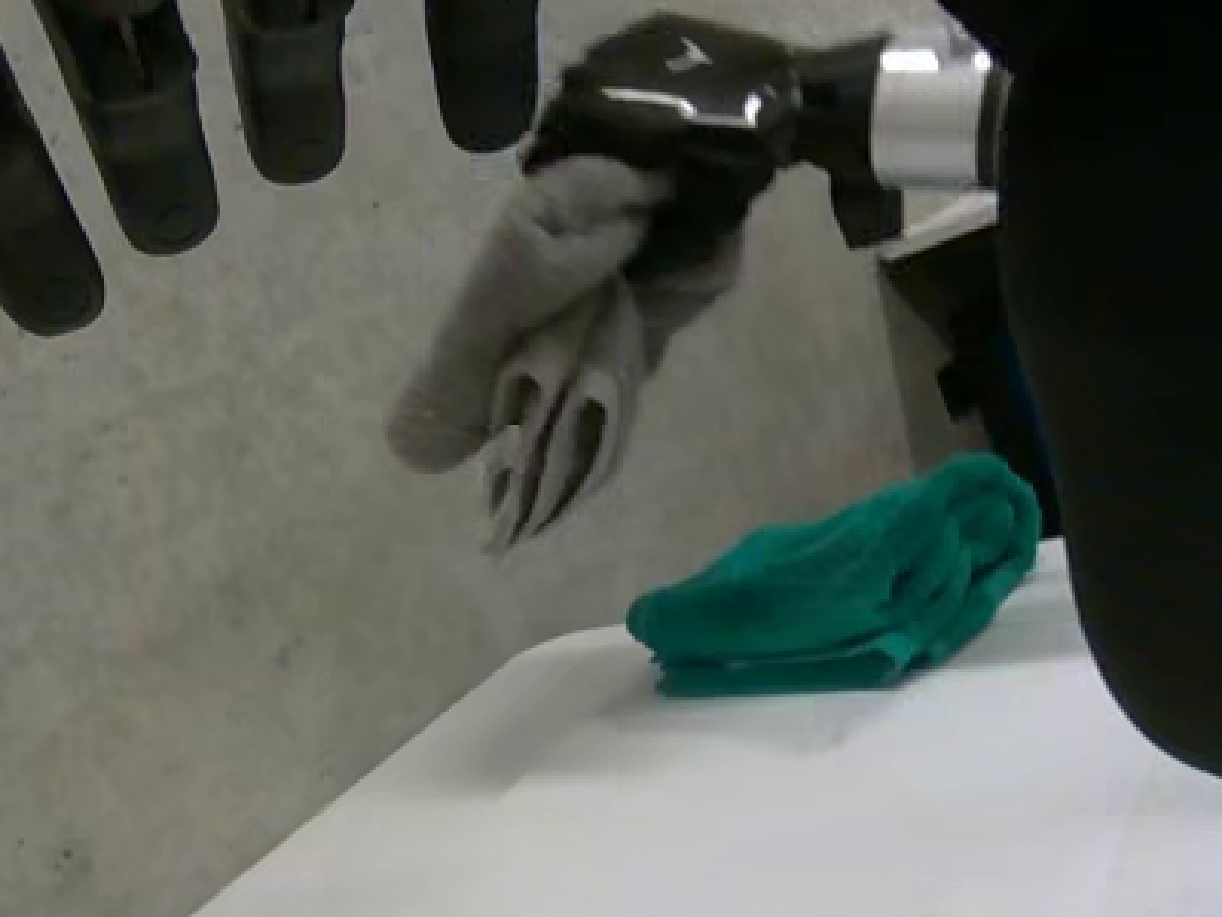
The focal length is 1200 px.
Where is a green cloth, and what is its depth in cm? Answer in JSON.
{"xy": [841, 588], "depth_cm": 63.0}
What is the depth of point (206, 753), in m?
0.782
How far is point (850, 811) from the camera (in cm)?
52.8
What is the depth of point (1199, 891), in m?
0.389
